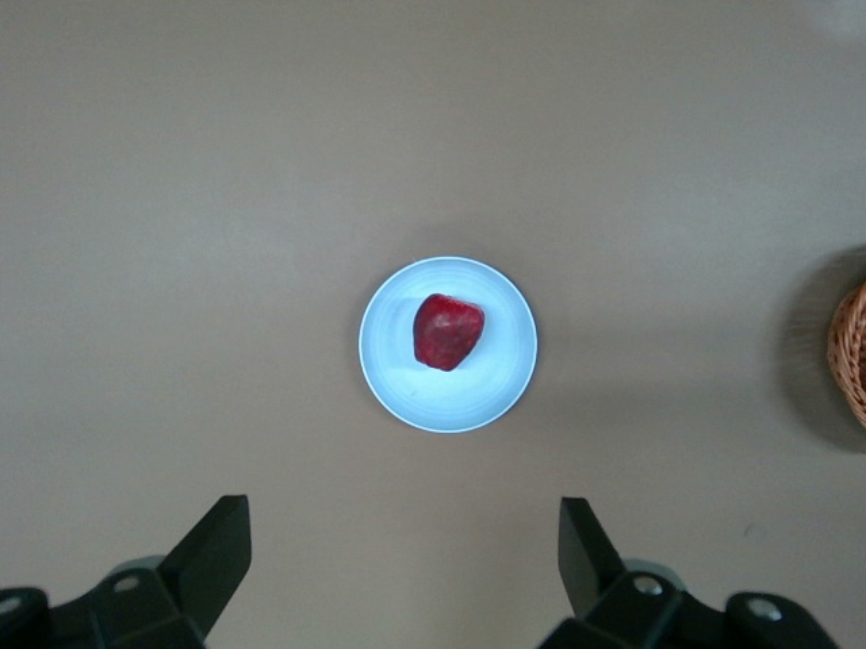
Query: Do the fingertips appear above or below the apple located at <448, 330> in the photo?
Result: below
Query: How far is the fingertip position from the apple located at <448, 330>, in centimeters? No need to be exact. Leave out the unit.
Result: 38
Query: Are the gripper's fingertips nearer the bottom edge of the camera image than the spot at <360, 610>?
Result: no
